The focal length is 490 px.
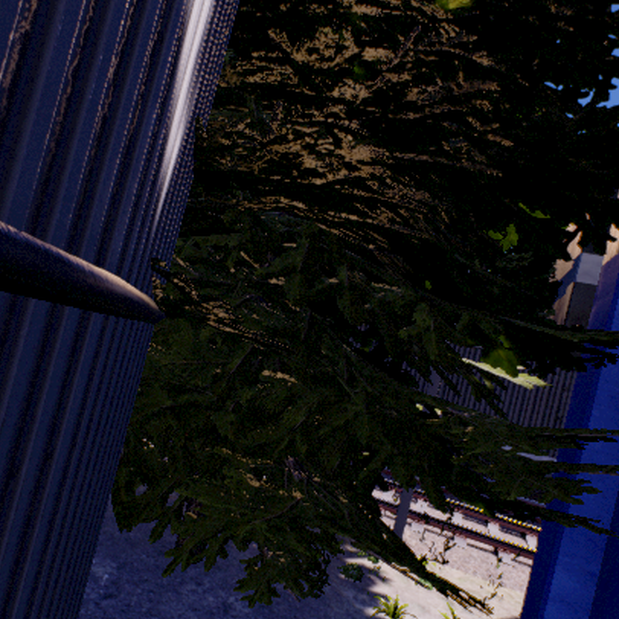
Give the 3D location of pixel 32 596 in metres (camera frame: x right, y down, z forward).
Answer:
(-0.90, 0.93, 1.47)

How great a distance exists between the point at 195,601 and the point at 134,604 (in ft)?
2.14

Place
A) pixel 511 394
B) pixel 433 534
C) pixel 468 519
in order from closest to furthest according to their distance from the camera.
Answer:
pixel 433 534
pixel 468 519
pixel 511 394

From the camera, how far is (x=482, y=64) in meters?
2.83

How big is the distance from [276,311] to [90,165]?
13.0 ft

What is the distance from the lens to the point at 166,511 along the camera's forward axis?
15.6 feet

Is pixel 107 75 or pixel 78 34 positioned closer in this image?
pixel 78 34

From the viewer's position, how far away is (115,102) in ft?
4.24

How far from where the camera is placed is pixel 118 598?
4.55 m

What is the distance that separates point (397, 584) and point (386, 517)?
2.71 meters

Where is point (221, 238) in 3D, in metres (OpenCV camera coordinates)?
(-1.02, -0.79, 5.59)

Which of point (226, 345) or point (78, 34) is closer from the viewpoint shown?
point (78, 34)

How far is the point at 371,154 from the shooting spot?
8.80ft

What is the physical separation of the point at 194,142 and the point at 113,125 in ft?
4.84

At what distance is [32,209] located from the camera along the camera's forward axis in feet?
3.34

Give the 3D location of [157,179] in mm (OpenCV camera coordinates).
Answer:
(-590, -495, 1886)

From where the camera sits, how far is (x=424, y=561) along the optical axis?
767 cm

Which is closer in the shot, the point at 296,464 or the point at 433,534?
the point at 296,464

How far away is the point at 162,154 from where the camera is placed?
73.1 inches

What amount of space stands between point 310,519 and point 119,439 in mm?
1166

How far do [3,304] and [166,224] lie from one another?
1.52 m

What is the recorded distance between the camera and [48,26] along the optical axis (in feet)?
3.10

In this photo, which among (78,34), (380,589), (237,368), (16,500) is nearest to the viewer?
(78,34)
